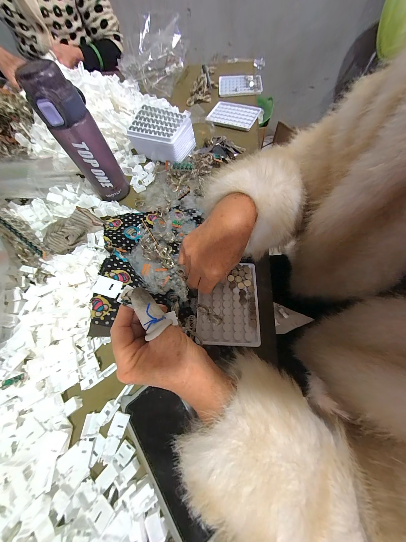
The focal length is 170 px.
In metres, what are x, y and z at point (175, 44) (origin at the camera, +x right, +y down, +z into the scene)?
(-0.074, -0.599, 0.459)

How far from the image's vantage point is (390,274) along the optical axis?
193 mm

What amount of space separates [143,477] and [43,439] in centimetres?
13.8

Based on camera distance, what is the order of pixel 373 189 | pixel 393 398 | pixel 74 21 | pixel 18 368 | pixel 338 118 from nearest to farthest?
pixel 393 398
pixel 373 189
pixel 338 118
pixel 18 368
pixel 74 21

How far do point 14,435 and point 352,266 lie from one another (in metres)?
0.49

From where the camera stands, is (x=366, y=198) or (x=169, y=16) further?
(x=169, y=16)

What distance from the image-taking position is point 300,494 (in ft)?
0.44

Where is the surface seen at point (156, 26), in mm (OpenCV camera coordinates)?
(-134, -697, 496)

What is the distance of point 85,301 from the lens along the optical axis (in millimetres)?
271

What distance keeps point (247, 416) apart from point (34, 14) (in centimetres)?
128.4

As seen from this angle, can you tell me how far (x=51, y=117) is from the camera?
0.806 feet

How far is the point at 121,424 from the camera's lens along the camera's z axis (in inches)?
9.05

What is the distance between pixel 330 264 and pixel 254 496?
0.27 metres

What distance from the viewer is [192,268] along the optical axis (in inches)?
8.64

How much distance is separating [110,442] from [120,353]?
0.532 feet

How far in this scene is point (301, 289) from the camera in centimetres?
34.8

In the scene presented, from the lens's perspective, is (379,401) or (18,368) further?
(18,368)

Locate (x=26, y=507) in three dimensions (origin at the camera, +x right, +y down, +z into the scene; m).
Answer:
(-0.197, 0.263, 0.193)

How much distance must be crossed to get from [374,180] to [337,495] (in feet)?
0.91

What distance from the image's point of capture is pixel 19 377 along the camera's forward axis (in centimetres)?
24.6

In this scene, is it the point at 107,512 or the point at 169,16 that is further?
the point at 169,16

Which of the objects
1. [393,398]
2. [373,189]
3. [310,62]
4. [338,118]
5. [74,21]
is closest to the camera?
[393,398]

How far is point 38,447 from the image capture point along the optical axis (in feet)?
0.72
